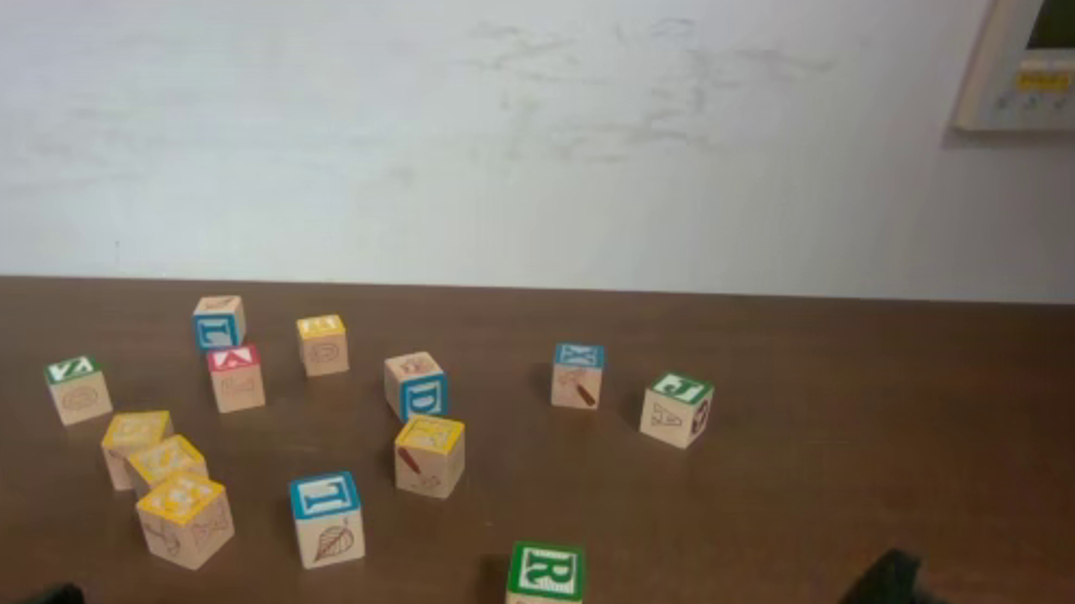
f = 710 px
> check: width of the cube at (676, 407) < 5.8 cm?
yes
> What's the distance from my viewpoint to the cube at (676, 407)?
42.2 cm
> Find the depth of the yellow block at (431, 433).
38.1 cm
